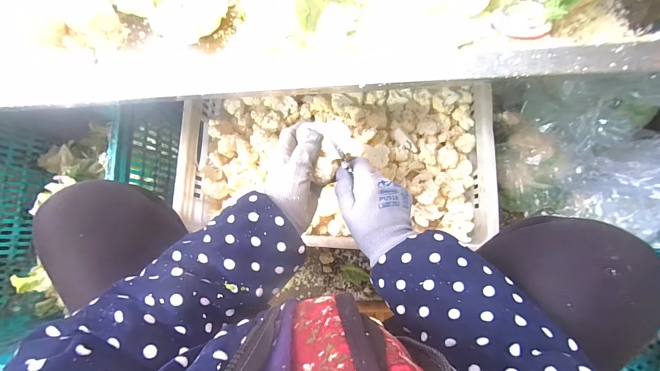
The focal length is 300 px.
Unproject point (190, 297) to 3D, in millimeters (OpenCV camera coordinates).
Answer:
(-115, 93, 244)

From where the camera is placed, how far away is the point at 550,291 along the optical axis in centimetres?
28.4

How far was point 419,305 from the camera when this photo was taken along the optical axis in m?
0.27

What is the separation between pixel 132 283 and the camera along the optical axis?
0.26 metres

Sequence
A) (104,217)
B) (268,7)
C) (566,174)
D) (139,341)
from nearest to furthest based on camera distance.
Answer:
(139,341), (104,217), (268,7), (566,174)

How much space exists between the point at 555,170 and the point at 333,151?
18.17 inches

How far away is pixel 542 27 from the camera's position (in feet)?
1.09

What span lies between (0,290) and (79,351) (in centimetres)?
68.2

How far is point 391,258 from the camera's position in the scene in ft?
0.94

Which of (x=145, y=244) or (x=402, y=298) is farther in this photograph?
(x=145, y=244)

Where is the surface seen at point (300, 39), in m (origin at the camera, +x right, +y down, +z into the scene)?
(-0.038, -0.189, 0.382)

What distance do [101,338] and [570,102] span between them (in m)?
0.72

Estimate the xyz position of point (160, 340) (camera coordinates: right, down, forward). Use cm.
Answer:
(-13.2, 12.0, 22.9)

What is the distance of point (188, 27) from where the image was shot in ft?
1.33

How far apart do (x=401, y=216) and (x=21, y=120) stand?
82.8 cm

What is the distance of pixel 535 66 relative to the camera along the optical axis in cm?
31.1

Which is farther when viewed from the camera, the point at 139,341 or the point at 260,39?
the point at 260,39

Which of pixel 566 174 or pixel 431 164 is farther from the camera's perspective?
pixel 566 174

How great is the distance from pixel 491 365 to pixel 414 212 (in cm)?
29.8

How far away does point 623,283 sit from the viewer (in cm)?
25.3

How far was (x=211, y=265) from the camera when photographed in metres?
0.27

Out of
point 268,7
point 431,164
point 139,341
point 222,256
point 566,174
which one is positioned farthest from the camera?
point 566,174

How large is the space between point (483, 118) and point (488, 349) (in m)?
0.35
